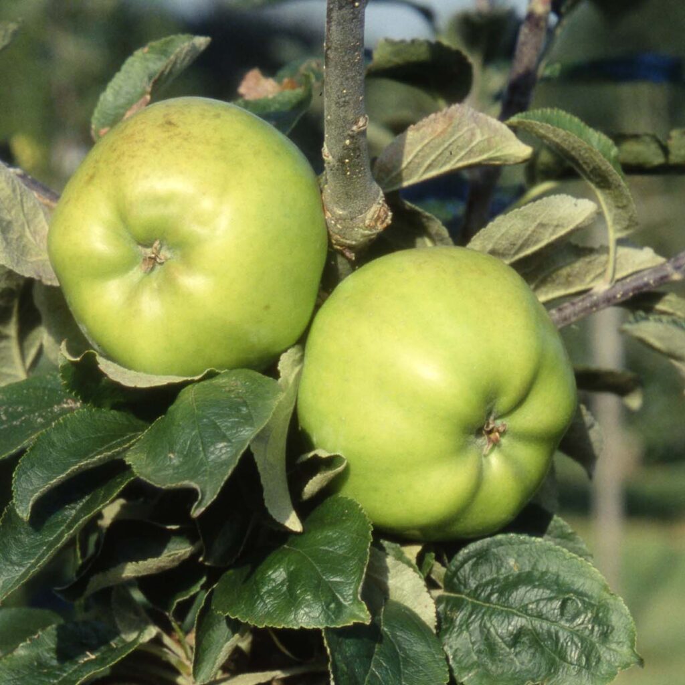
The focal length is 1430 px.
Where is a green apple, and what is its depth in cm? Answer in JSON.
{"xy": [437, 391], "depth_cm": 40.6}
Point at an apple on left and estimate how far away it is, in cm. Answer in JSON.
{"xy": [190, 239], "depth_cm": 40.2}
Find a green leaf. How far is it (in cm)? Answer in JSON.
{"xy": [276, 444], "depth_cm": 40.6}
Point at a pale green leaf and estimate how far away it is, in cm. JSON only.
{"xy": [447, 147], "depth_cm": 44.3}
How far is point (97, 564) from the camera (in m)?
0.426
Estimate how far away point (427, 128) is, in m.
0.437
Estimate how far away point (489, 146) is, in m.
0.443
